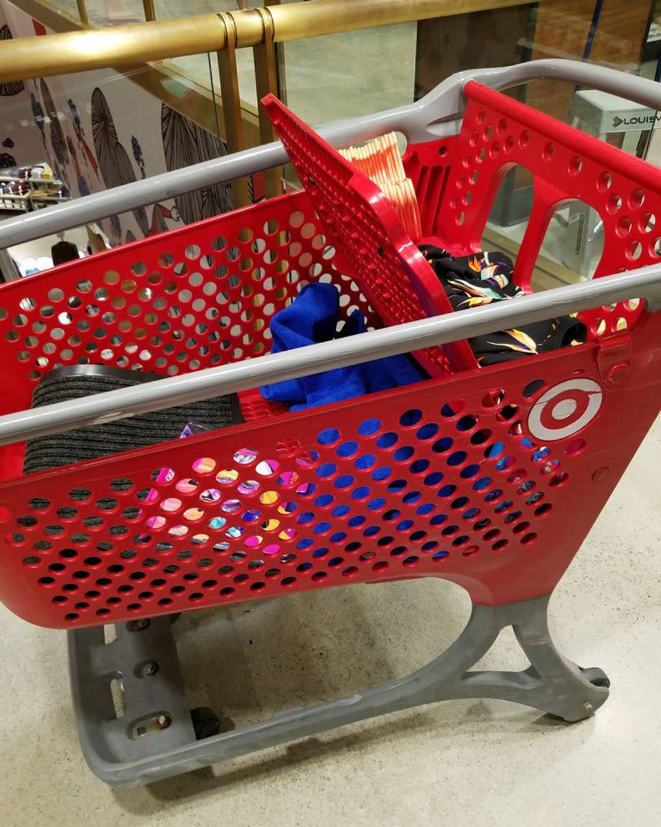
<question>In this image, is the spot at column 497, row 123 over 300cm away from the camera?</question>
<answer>no</answer>
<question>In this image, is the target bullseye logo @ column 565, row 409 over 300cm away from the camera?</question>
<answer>no</answer>
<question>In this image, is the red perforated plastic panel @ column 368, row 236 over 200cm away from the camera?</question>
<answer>no</answer>
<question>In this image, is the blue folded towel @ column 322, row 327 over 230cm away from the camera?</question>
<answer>no</answer>
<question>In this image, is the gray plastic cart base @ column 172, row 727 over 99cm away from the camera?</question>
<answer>yes</answer>
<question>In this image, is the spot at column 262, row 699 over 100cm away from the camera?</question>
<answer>yes</answer>
